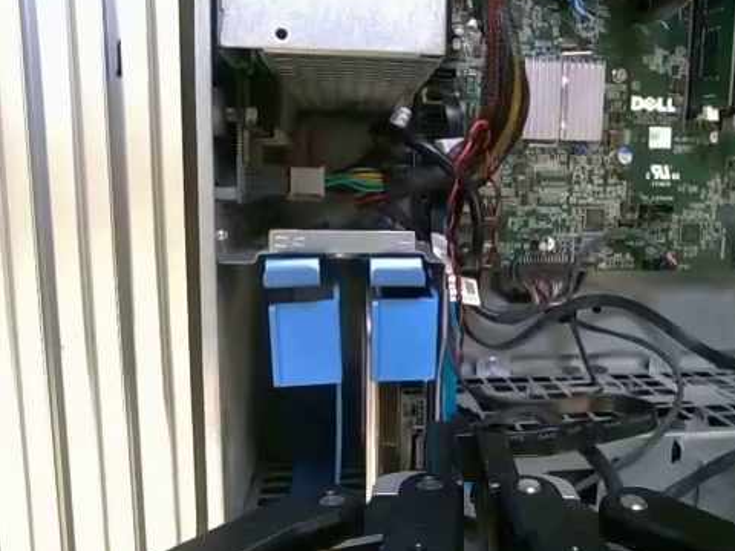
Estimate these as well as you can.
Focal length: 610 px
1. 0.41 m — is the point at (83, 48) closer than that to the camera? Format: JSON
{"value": true}
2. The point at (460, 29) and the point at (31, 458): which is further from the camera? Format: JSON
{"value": "point at (31, 458)"}
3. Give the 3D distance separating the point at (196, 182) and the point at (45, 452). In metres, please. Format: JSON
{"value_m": 0.247}
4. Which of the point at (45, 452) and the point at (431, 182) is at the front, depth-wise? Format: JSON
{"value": "point at (431, 182)"}
